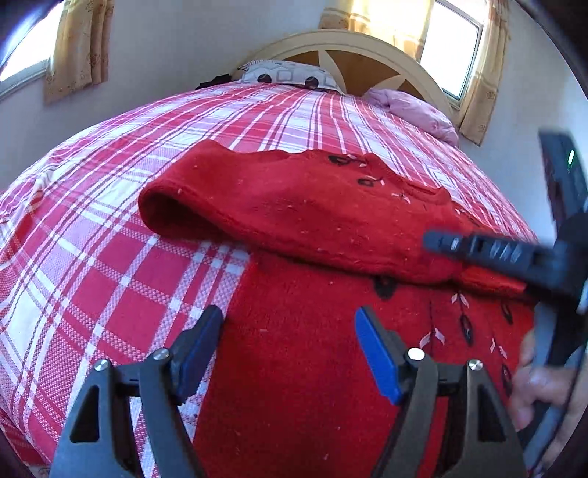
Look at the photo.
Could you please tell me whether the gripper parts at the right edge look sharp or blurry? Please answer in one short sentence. The gripper parts at the right edge look blurry.
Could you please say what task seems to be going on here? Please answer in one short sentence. Someone seems to be using grippers to handle or fold a garment on a bed.
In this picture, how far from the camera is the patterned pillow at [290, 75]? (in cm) roughly 96.9 cm
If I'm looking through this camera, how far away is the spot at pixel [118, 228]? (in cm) roughly 14.5 cm
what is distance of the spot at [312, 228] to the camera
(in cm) roughly 15.6 cm
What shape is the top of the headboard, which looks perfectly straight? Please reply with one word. Curved
